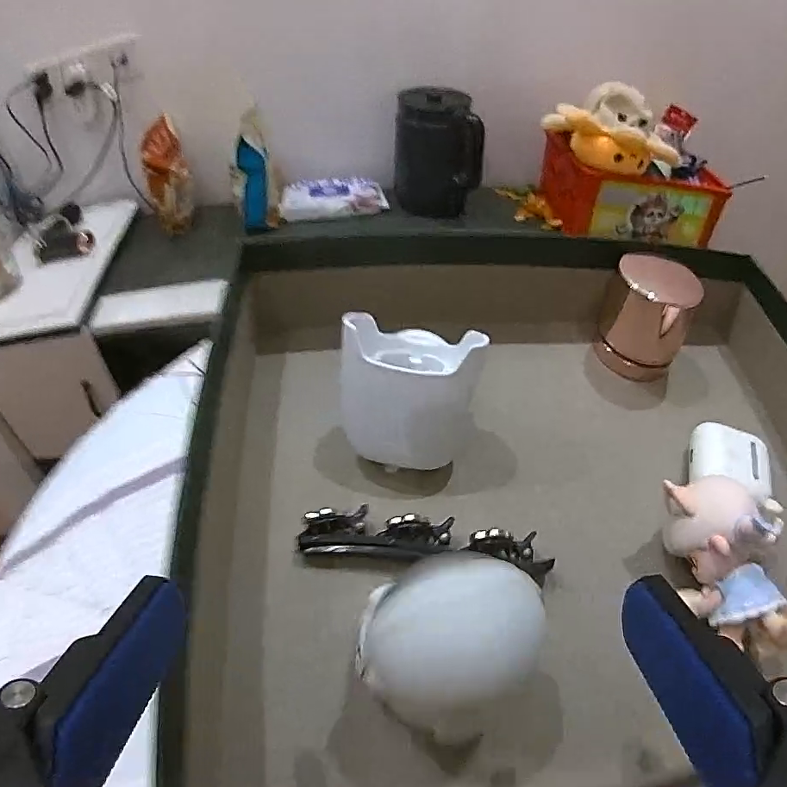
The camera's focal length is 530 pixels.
Q1. Sliding the dark-rimmed tray near x=205, y=551 straight sideways out of the frame, which way is the shorter trip, right or left?
A1. Left.

Q2. In a top-bottom mirrored copy of this photo, which side shows the red toy box near x=632, y=193, left or right?
A2. Right.

Q3. A point one quarter of the way from the rose-gold cylinder near x=646, y=318 toward the black jug lies on which side of the rose-gold cylinder near x=646, y=318, right or left?
A3. Left.

Q4. From the camera's viewpoint, would 'go right of the rose-gold cylinder near x=646, y=318' be a good hint for finding the pale blue round toy?
A4. No.

